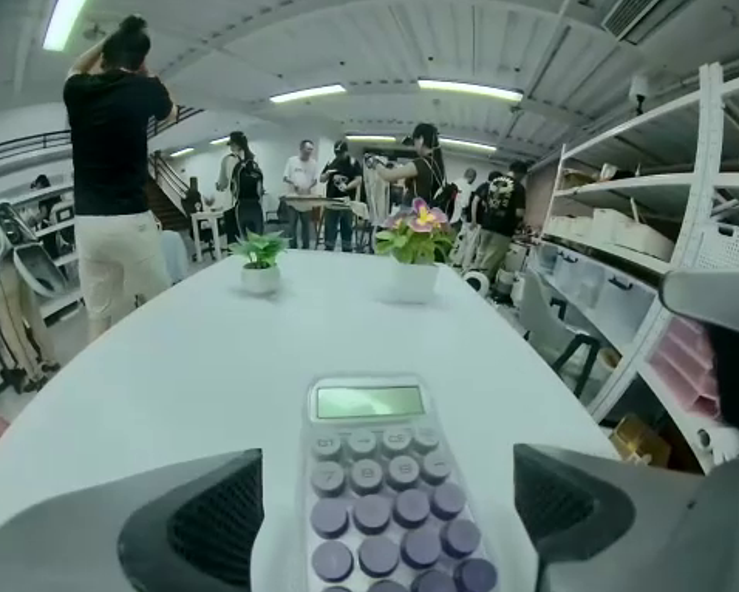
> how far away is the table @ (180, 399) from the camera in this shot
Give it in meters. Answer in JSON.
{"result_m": 0.165}
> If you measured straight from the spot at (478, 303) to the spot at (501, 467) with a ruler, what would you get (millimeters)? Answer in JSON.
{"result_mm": 336}
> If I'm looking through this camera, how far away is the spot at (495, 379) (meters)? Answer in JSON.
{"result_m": 0.217}
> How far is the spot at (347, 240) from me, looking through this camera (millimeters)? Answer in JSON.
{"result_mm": 3909}
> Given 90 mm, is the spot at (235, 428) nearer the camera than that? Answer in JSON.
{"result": false}
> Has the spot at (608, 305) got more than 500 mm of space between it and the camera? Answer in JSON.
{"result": true}
